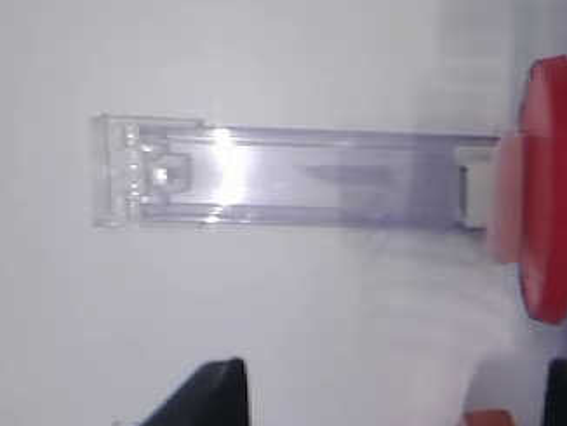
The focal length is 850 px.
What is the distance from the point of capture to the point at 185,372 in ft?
1.06

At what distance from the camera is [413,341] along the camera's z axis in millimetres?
311

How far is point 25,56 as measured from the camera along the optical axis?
0.31m

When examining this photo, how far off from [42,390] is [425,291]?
146 mm

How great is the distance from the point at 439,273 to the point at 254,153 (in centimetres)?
7.9

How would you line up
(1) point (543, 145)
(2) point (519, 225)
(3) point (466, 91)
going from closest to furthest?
(1) point (543, 145) → (2) point (519, 225) → (3) point (466, 91)

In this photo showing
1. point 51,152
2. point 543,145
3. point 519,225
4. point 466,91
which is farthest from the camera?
point 51,152

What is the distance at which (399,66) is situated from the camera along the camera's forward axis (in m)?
0.29

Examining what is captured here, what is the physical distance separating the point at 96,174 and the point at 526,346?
0.17 metres

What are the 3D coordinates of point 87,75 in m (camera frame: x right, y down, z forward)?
(-0.067, -0.048, 0.308)

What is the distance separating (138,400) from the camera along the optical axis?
0.33m

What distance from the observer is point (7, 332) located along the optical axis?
1.081 ft

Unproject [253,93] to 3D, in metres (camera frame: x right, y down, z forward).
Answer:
(-0.011, -0.042, 0.302)

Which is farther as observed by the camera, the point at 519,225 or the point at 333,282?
the point at 333,282

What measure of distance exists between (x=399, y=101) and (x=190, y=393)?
205 millimetres

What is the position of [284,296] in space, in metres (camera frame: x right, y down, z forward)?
(0.000, 0.030, 0.314)

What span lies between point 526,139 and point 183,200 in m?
0.13

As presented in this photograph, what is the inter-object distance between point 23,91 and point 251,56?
0.08m

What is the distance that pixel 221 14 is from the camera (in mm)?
299

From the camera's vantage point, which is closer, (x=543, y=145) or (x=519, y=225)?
(x=543, y=145)

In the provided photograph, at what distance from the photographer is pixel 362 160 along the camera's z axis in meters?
0.30

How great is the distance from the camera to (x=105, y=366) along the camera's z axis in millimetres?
327
